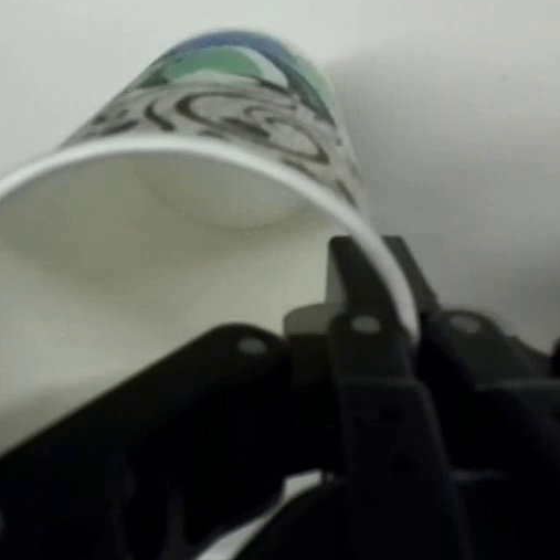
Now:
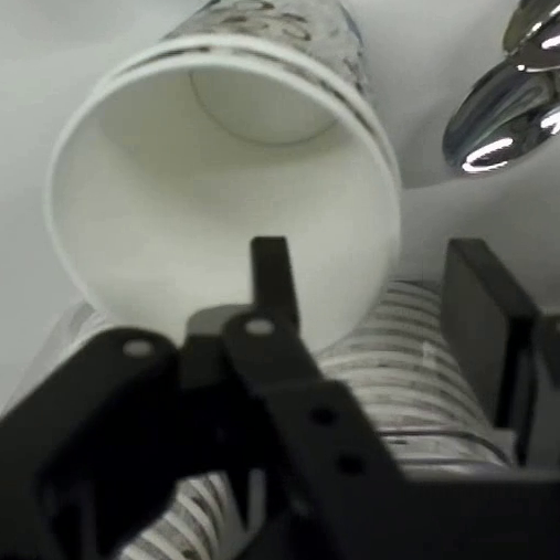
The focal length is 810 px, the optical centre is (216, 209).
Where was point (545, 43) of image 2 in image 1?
out of view
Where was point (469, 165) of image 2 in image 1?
out of view
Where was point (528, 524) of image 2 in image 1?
on the gripper
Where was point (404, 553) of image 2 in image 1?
on the gripper
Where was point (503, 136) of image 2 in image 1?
out of view
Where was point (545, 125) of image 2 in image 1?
out of view
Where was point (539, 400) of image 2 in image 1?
on the gripper
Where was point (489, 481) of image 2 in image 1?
on the gripper
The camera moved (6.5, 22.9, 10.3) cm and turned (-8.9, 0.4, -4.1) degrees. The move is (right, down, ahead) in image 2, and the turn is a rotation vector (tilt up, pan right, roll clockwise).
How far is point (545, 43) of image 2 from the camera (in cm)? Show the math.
In image 1: out of view, so can't triangulate
Depth ≈ 26.2 cm
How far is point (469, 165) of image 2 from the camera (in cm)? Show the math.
In image 1: out of view, so can't triangulate
Depth ≈ 29.1 cm
